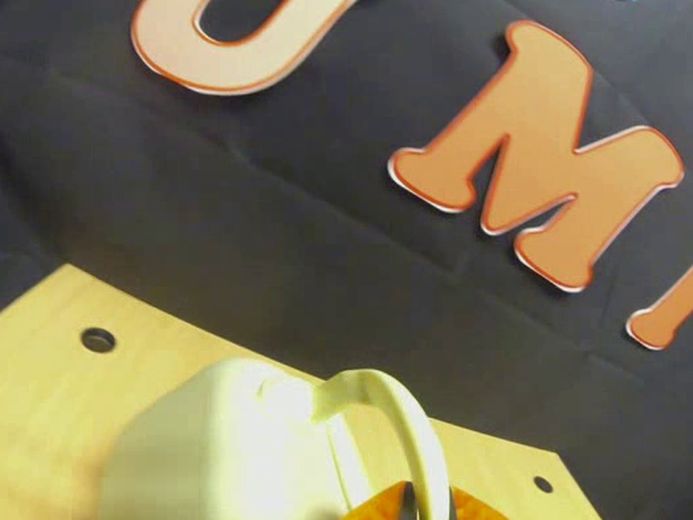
**Question:** At what distance from the camera does pixel x=677, y=510 appear? (in inches) A rough figure will do.
**Answer:** approximately 22 inches

**Question:** At what distance from the camera does pixel x=249, y=101 appear? (in inches) A rough figure will do.
**Answer:** approximately 20 inches

**Question:** At what distance from the camera does pixel x=182, y=69 appear? (in inches) A rough figure will do.
**Answer:** approximately 19 inches

**Question:** At what distance from the camera does pixel x=661, y=305 appear? (in inches) A rough figure will do.
**Answer:** approximately 21 inches

**Question:** At what distance from the camera does pixel x=353, y=248 appear? (in inches) A rough figure will do.
**Answer:** approximately 23 inches

